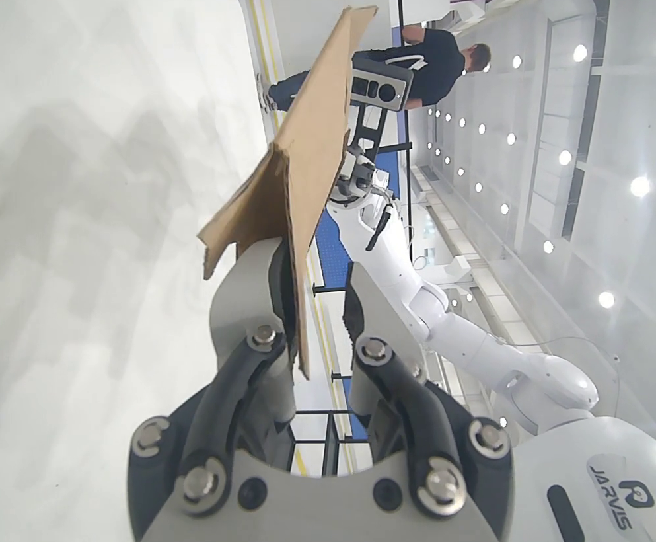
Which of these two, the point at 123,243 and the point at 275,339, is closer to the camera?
the point at 275,339

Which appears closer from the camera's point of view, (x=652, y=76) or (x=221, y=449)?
(x=221, y=449)

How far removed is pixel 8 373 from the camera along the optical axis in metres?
0.15

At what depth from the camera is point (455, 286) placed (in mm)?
6056

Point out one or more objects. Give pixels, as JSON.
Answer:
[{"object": "carton", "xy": [309, 149]}]

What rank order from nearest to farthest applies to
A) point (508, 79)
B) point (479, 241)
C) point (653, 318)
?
point (653, 318) < point (508, 79) < point (479, 241)

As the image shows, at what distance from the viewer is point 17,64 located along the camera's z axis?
162 millimetres

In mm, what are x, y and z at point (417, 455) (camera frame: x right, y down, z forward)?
(18, 37, 63)

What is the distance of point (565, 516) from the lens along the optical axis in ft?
1.10

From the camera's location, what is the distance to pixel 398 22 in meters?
2.55

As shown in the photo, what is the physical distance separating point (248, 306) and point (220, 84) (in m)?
0.44

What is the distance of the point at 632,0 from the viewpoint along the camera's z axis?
9.402 ft

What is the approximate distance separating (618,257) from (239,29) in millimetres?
4664

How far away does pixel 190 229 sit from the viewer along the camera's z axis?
0.34m

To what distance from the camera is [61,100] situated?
192 millimetres

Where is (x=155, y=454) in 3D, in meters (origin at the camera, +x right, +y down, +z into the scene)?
(-0.037, 0.040, 0.066)

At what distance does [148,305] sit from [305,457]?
2820mm

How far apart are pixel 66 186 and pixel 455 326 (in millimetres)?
583
